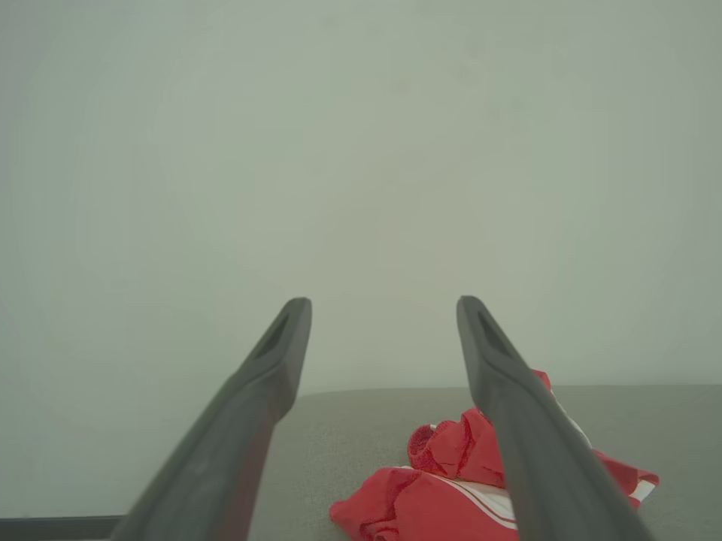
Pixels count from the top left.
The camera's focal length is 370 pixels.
For pixel (264, 362) versus pixel (132, 122), the deeper object is pixel (132, 122).
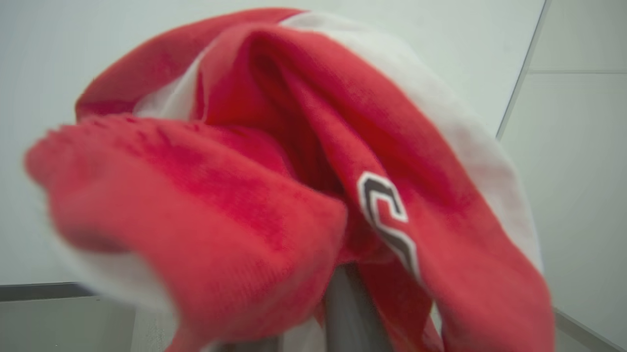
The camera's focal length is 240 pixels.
For pixel (81, 49) versus pixel (94, 327), the deeper object is pixel (94, 327).
